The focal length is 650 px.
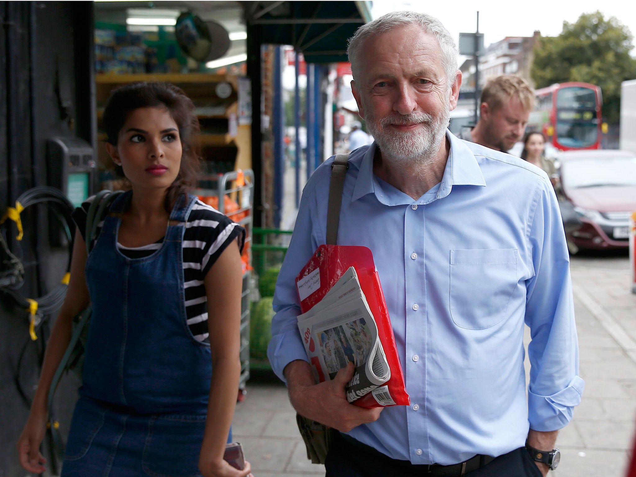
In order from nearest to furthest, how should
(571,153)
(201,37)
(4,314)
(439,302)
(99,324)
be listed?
(439,302), (99,324), (4,314), (201,37), (571,153)

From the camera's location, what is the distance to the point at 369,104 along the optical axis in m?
1.83

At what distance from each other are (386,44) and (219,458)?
4.41 ft

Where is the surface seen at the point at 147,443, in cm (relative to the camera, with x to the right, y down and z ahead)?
(-54, 65, 205)

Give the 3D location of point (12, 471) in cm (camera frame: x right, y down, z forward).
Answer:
(-153, 116, 323)

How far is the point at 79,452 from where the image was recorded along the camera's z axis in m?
2.07

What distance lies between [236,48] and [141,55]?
5.61 ft

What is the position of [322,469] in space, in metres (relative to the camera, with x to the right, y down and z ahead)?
(0.03, 1.42, 3.98)

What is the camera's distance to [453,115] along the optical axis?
70.1 feet

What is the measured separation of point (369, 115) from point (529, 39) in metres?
63.7

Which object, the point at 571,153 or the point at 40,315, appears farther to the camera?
the point at 571,153

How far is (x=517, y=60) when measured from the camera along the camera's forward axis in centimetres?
6594

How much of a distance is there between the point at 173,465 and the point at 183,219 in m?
0.79

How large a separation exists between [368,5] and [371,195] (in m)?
4.15

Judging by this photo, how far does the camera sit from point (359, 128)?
2120 cm

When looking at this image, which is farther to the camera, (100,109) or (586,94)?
(586,94)

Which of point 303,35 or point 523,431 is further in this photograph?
point 303,35

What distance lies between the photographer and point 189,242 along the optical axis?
6.87ft

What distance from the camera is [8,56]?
10.1 feet

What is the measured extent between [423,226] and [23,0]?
250cm

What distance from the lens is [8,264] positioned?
3.08 m

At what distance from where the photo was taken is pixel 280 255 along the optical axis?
523 cm

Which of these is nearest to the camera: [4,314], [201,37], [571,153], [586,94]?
[4,314]
